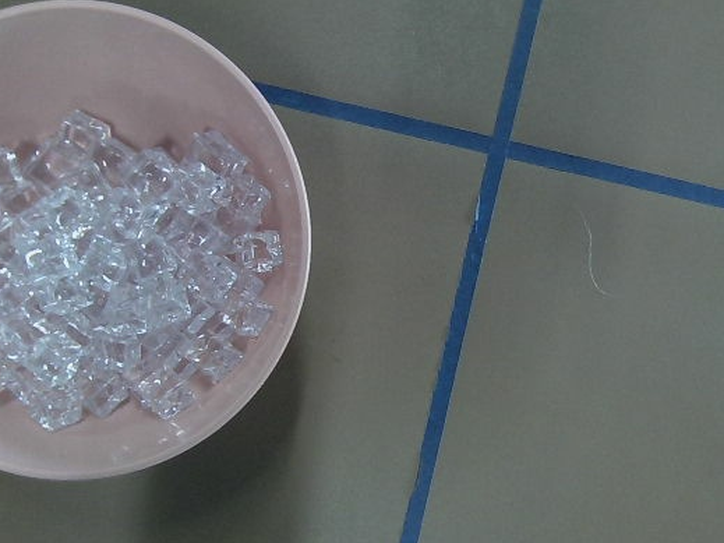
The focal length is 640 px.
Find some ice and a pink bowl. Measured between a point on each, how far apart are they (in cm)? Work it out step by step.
Ice: pixel (112, 288), depth ≈ 31.6 cm
Pink bowl: pixel (34, 63), depth ≈ 29.7 cm
Gap across the image ≈ 10.7 cm
Depth gap = 31.6 - 29.7 = 1.9 cm
Straight-line distance = sqrt(gap across the image^2 + depth gap^2) = sqrt(10.7^2 + 1.9^2) = 10.9 cm
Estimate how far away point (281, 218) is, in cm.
33.2
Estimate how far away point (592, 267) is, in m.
0.370
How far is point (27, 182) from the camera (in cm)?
32.5
